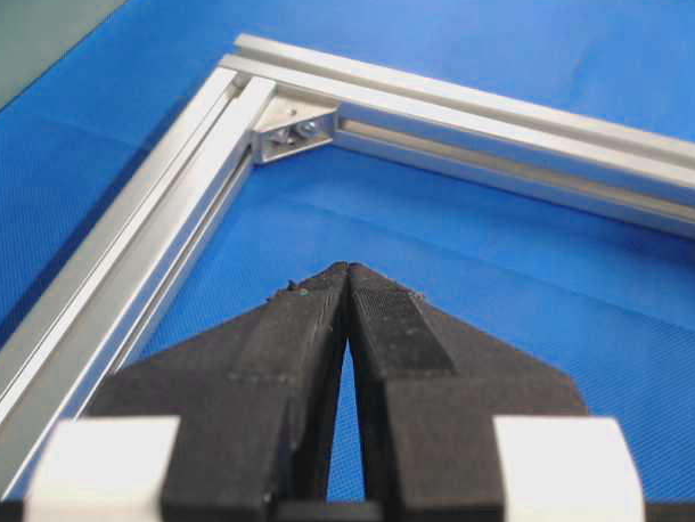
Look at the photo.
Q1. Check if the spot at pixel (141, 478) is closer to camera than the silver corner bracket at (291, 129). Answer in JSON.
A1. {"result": true}

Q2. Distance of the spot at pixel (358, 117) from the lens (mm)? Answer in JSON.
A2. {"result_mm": 335}

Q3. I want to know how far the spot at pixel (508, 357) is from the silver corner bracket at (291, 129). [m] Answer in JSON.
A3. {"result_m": 0.255}

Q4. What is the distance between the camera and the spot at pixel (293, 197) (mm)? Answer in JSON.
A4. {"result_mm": 318}

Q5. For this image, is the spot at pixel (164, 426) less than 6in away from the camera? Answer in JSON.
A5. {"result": true}

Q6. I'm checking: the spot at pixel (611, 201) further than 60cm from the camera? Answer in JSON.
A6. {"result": false}

